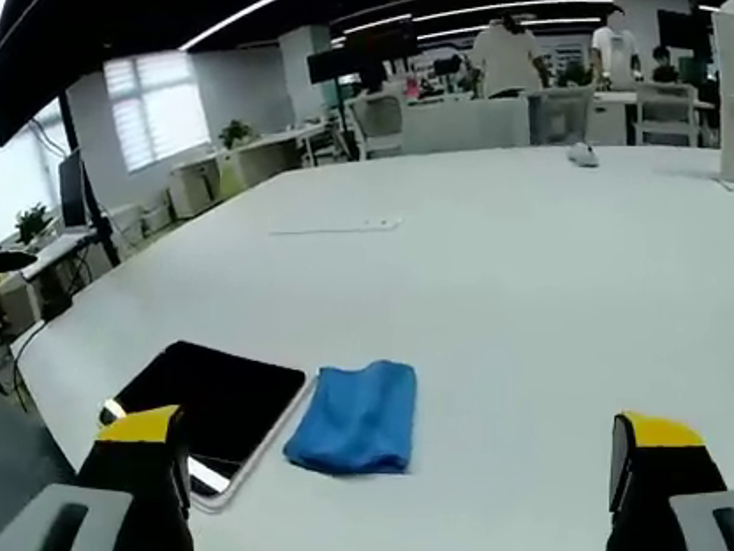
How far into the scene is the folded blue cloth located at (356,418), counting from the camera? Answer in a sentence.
The camera is separated from the folded blue cloth located at (356,418) by 0.9 ft.
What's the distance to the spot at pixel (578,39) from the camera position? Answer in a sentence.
The spot at pixel (578,39) has a depth from the camera of 14.3 ft.
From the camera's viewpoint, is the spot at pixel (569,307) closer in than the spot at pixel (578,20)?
Yes
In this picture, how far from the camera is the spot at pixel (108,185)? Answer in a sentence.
The spot at pixel (108,185) is at a depth of 13.1 ft.
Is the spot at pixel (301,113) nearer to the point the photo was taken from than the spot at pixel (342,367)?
No
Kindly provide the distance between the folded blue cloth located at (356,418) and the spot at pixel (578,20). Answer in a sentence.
The distance from the folded blue cloth located at (356,418) to the spot at pixel (578,20) is 21.8 ft.
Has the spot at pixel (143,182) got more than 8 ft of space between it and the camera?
Yes
